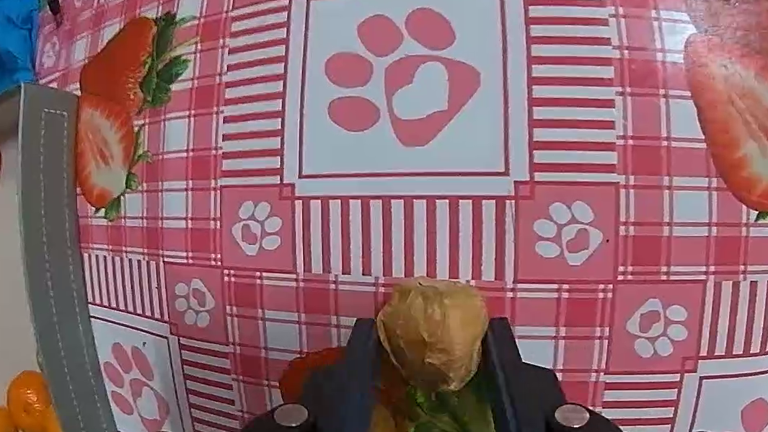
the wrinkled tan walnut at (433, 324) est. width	27 millimetres.
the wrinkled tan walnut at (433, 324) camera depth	107 millimetres.
